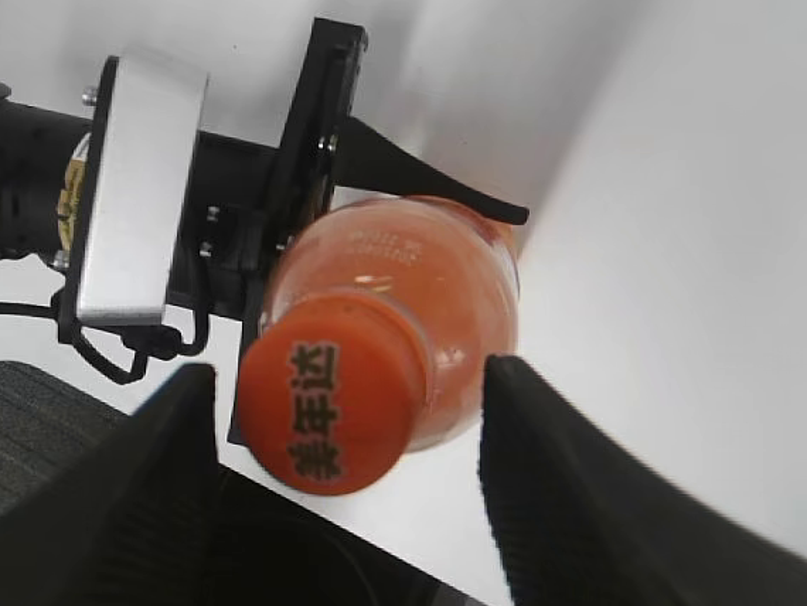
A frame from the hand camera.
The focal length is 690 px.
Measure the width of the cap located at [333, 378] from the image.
Roughly 3.2 centimeters.

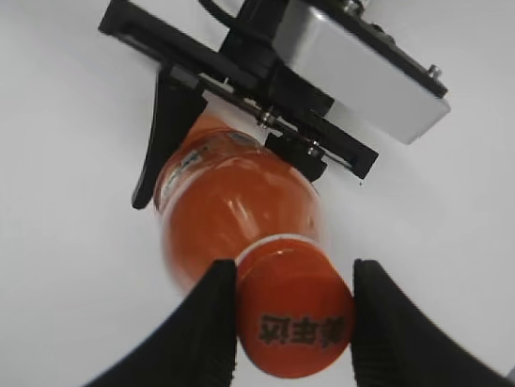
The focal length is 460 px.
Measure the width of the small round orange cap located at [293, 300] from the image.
Roughly 2.8 centimeters.

